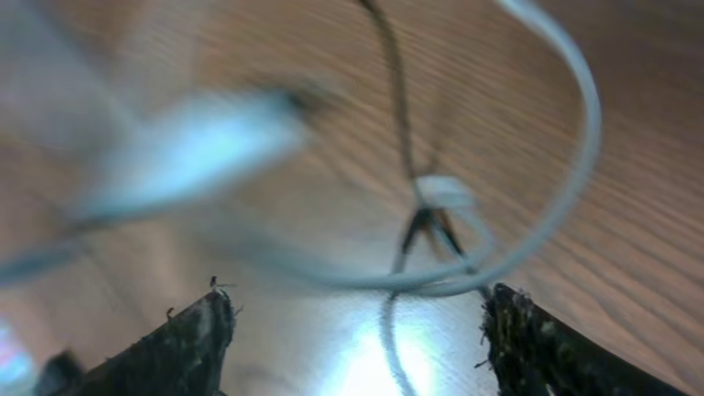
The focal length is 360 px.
The scene depth at the spot at pixel (152, 323) is 430 mm.
Given the spot at pixel (538, 254) and the spot at pixel (314, 67), the farther one from the lens is the spot at pixel (314, 67).
The spot at pixel (495, 189) and the spot at pixel (364, 267) differ in depth, and the closer of them is the spot at pixel (495, 189).
The range from the camera to the spot at pixel (377, 45) is 323 mm.
Measured point to point, the spot at pixel (314, 67) and the spot at pixel (538, 254) are 258 mm apart.
Along the camera's viewing axis, the spot at pixel (645, 84) is 238 mm out.
The distance from the spot at pixel (152, 323) to the spot at pixel (377, 45) is 408 mm.
